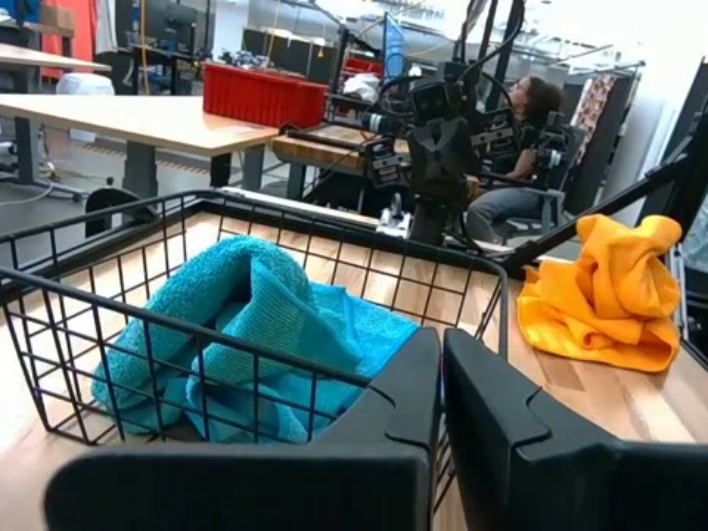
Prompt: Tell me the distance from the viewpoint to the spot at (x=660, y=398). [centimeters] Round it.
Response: Approximately 46 centimeters.

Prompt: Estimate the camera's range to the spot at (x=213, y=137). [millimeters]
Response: The depth is 1658 millimeters.

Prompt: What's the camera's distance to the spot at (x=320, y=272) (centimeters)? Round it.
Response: Roughly 64 centimeters.

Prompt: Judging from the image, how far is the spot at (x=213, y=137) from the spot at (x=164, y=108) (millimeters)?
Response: Close to 599 millimeters.

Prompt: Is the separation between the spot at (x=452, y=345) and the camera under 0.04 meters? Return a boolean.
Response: False

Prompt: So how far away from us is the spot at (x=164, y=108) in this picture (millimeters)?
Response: It's about 2102 millimeters away.

